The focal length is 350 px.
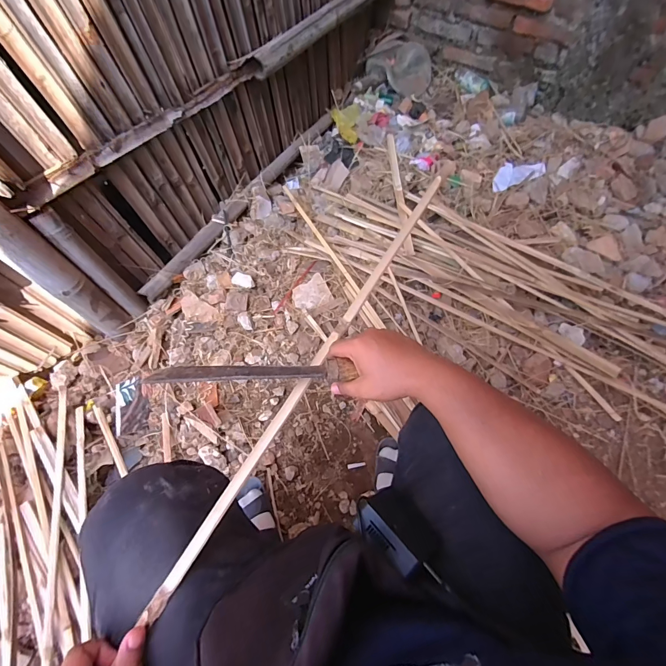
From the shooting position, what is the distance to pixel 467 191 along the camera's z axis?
1.094 m

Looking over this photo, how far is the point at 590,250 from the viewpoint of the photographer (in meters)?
0.943

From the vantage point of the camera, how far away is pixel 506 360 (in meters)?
0.864

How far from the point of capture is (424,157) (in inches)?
44.76

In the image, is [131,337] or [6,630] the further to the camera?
[131,337]

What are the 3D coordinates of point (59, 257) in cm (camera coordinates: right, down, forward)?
(-56.4, -15.6, 71.2)

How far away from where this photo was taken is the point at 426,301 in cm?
98.1

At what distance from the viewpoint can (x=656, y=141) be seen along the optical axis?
116.6 cm

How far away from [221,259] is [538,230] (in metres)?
0.937

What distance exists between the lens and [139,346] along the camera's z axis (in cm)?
88.1

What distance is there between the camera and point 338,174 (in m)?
1.172

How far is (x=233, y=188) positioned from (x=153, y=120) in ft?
0.990

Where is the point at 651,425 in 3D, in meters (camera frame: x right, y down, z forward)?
(0.741, 0.215, 0.802)

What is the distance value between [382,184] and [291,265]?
0.439 metres

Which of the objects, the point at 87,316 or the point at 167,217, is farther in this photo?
the point at 167,217

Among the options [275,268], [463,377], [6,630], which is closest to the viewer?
[463,377]

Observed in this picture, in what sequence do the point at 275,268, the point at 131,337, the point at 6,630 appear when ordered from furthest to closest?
the point at 275,268, the point at 131,337, the point at 6,630

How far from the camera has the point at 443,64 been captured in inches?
54.13

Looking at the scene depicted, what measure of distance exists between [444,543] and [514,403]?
0.172 metres

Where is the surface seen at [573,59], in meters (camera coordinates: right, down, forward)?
(0.809, -0.919, 1.162)

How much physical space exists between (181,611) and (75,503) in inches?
21.09

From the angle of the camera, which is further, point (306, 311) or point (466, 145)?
point (466, 145)

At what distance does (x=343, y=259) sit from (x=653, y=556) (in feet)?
2.807
